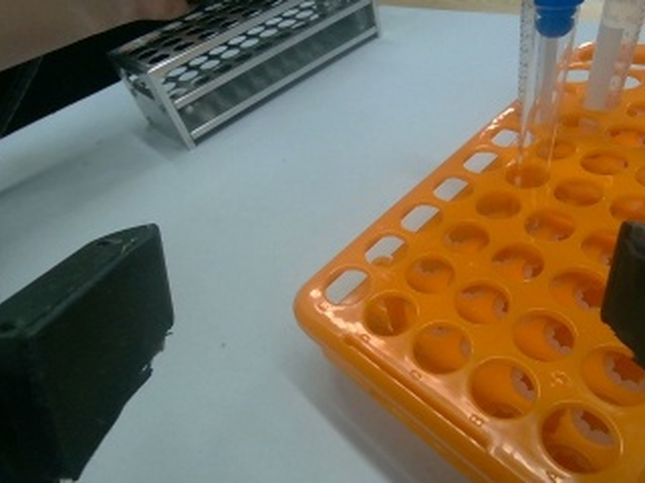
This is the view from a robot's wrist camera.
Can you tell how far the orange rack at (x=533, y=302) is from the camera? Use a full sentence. Measured from the camera, the orange rack at (x=533, y=302) is 14.0 cm away.
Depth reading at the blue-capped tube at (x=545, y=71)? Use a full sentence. Looking through the camera, the blue-capped tube at (x=545, y=71) is about 15.4 cm away.
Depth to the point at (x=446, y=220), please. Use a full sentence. The z-distance from the camera to the point at (x=446, y=220) is 17.8 cm.
